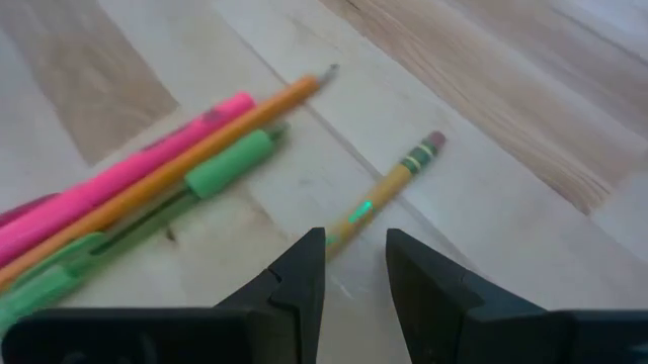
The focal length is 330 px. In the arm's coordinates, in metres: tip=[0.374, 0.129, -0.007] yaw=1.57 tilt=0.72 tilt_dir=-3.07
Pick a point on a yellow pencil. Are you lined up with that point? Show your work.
Yellow pencil: at (390, 187)
Where the gripper would land if lowered straight down: (356, 245)
Error right in the image: about 0.013 m
Error up in the image: about 0.021 m
Image right, in the arm's axes = (cos(yaw), sin(yaw)) = (cos(1.57), sin(1.57)) = (0.001, 1.000)
Image up, in the arm's axes = (-sin(yaw), cos(yaw)) = (-1.000, 0.001)
Move = error right * image right + error up * image up = 0.013 * (0.001, 1.000) + 0.021 * (-1.000, 0.001) = (-0.021, 0.013) m
New position = tip + move = (0.374, 0.129) + (-0.021, 0.013) = (0.353, 0.142) m
Distance to move = sqrt((-0.021)^2 + 0.013^2) = 0.025 m
Lined up (within 0.02 m)? 0.025 >= 0.02, so no
